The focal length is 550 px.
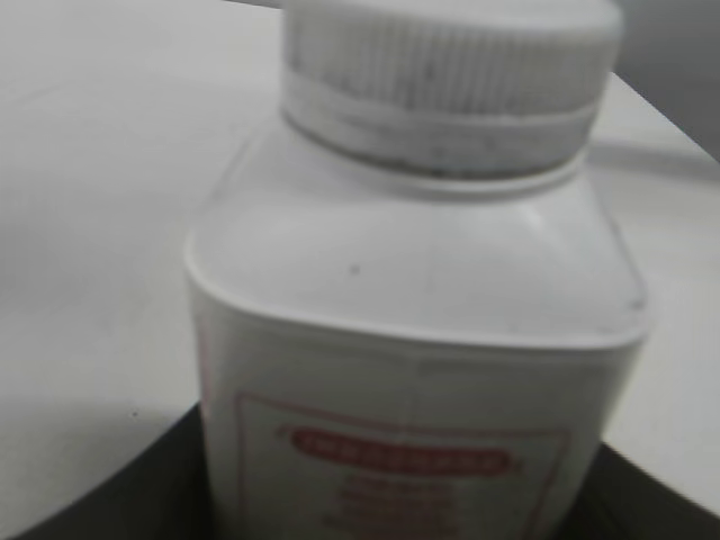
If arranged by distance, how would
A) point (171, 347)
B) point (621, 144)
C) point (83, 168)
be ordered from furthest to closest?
point (621, 144) > point (83, 168) > point (171, 347)

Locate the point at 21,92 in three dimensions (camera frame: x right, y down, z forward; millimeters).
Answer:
(-191, -90, 316)

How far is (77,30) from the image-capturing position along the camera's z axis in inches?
16.20

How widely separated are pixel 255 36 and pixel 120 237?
0.293m

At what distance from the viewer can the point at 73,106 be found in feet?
1.018

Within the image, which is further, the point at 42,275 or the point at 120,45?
the point at 120,45

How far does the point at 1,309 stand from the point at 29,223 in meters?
0.051

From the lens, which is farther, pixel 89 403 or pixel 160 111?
pixel 160 111

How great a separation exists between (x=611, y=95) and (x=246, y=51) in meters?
0.291

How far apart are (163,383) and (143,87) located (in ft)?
0.784

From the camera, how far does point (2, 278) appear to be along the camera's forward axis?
0.194 m

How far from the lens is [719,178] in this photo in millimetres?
340

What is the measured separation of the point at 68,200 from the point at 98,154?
4.3cm

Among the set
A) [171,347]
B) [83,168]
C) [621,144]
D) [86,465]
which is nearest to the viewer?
[86,465]

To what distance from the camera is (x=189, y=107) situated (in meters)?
0.327

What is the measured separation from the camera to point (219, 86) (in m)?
0.360

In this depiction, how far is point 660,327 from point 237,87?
0.920 feet

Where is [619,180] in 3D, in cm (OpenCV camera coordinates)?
(14.9, -4.1, 32.1)

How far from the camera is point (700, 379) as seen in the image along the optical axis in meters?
0.196

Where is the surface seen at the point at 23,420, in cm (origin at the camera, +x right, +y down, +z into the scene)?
(-9.1, 4.5, 15.1)

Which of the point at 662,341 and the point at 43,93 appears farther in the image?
the point at 43,93

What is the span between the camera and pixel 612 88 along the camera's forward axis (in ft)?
1.523

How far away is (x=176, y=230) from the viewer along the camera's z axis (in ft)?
0.747
